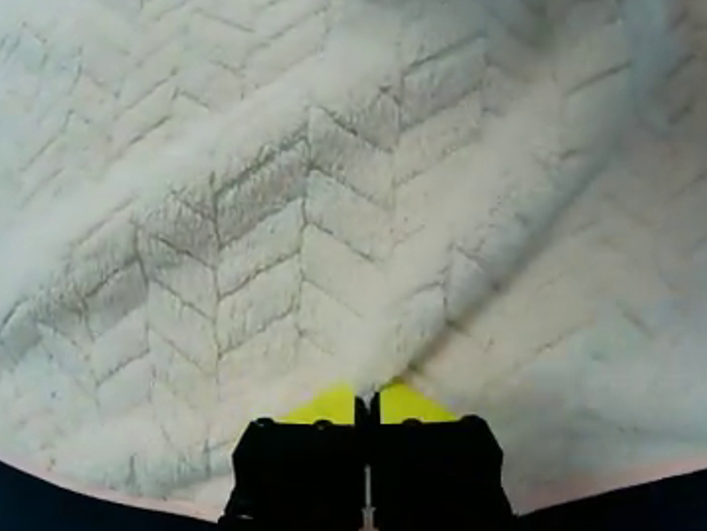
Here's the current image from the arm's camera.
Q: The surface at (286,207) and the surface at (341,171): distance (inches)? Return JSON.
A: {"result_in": 0.7}
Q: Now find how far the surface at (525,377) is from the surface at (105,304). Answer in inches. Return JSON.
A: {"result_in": 5.1}
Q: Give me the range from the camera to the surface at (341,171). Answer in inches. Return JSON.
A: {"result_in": 4.4}
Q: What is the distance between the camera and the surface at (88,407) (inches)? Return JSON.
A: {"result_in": 4.6}
